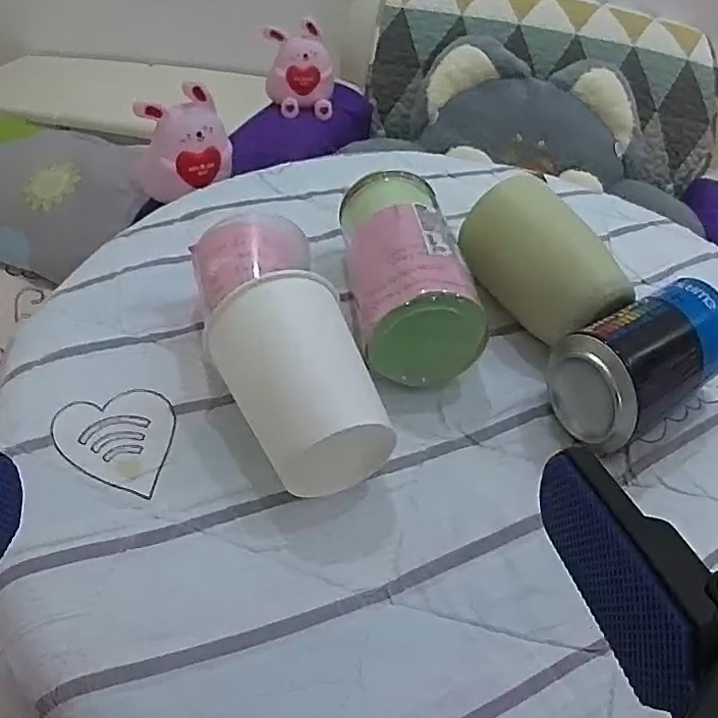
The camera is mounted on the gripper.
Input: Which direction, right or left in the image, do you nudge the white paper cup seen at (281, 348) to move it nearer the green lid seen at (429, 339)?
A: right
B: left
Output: A
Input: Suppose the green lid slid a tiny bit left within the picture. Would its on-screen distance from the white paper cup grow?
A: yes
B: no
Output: B
